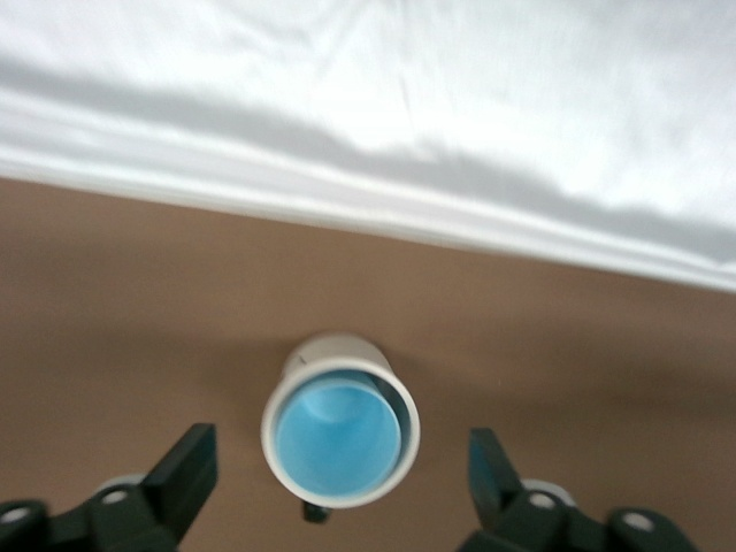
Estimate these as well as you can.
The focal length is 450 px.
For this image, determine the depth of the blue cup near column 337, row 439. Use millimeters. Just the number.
310
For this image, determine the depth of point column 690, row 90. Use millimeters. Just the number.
338
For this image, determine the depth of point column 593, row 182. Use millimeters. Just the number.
340
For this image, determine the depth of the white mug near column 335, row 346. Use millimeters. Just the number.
298
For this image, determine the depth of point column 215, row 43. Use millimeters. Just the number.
302
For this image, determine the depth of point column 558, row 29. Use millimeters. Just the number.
323
